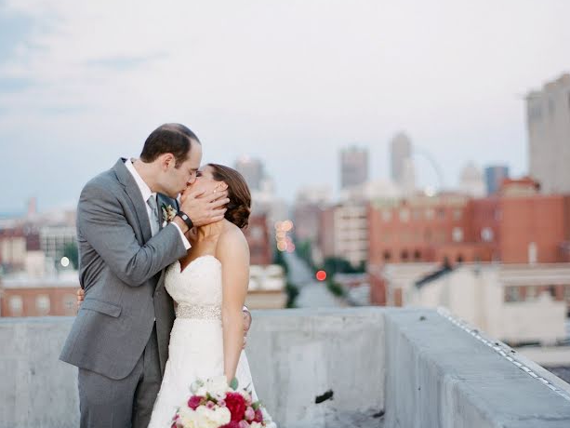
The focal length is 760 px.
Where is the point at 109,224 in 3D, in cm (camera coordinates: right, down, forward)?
(-74, 5, 320)

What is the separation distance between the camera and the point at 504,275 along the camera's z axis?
48123 millimetres

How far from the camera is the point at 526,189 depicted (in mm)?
56268

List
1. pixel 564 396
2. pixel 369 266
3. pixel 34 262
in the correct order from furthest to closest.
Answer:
pixel 369 266 → pixel 34 262 → pixel 564 396

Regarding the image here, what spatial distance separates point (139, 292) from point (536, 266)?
4953 cm

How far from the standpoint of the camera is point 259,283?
50.6m

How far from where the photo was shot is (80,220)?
3.28 m

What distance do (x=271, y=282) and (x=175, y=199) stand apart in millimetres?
46866

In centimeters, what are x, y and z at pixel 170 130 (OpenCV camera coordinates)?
(-49, -36, 328)

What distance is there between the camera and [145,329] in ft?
10.9

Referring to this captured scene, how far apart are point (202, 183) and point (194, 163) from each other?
0.11 metres

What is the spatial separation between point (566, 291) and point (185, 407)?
1893 inches

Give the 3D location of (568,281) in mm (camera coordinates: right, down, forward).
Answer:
(17649, 4202, 47539)

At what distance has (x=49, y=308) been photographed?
40071 mm

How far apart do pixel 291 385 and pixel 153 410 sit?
7.11 feet

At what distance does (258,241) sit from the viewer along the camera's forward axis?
253 ft

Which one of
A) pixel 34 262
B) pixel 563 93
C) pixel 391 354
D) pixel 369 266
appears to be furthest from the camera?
pixel 369 266

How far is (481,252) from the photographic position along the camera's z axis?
61.5m

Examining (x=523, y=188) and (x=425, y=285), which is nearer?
(x=425, y=285)

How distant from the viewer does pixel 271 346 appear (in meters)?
5.41

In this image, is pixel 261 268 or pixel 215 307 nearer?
pixel 215 307

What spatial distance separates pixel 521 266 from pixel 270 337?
47.7 m
